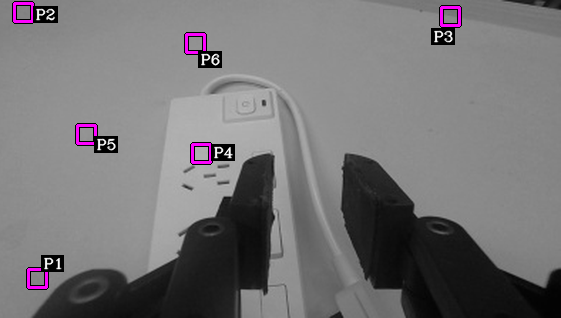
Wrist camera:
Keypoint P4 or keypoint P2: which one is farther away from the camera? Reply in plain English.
Keypoint P2, I'd say.
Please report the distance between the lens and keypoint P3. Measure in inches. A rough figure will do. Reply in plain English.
Close to 13 inches.
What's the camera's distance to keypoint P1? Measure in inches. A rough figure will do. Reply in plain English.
Maybe 8 inches.
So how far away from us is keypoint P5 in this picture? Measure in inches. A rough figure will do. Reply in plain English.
I'd estimate 10 inches.
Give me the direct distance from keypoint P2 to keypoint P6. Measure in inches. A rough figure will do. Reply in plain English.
I get 9 inches.
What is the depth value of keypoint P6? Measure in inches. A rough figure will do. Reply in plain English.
Looks like 13 inches.
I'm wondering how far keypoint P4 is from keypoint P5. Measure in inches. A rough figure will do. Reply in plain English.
Roughly 5 inches.
